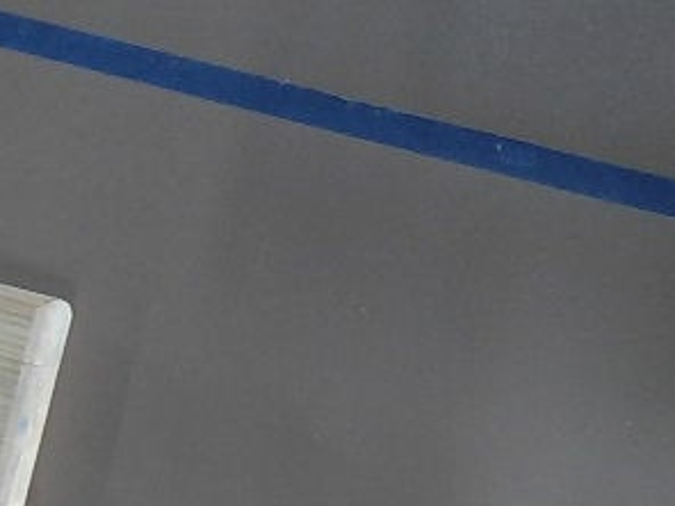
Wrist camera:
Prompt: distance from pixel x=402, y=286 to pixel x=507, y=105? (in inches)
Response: About 2.3 in

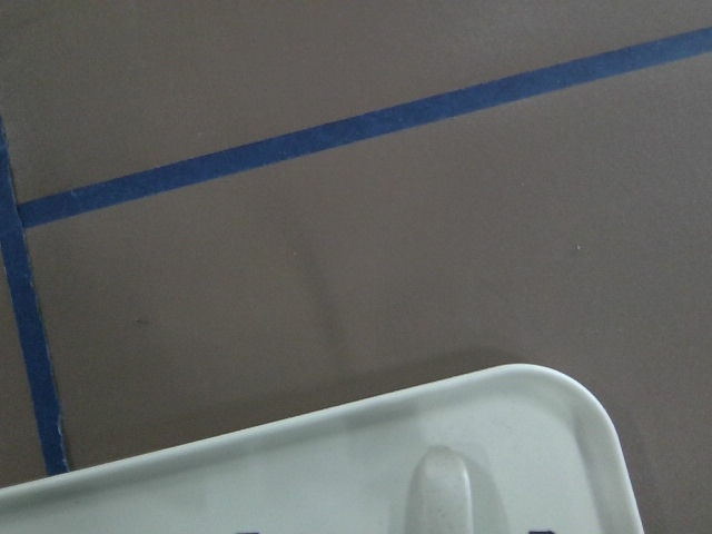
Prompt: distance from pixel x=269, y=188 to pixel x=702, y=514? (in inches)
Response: About 7.8 in

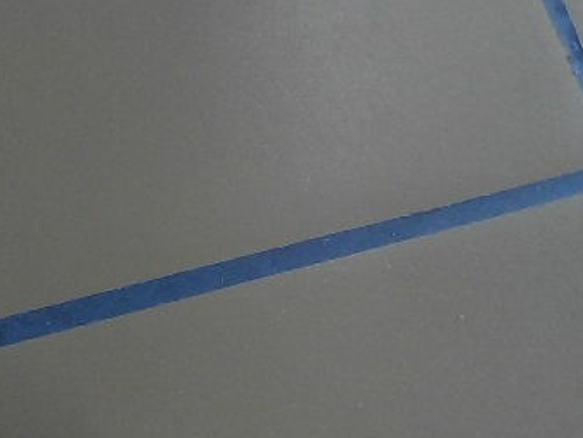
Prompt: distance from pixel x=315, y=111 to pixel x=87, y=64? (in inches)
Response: About 3.6 in

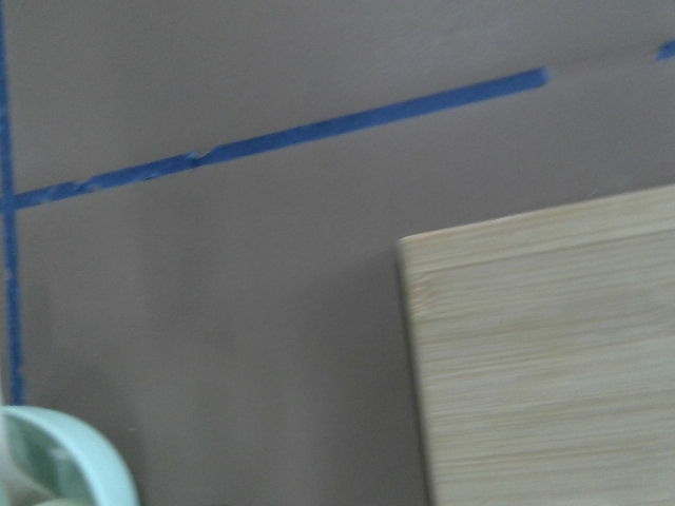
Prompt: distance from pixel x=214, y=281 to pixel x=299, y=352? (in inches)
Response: About 2.5 in

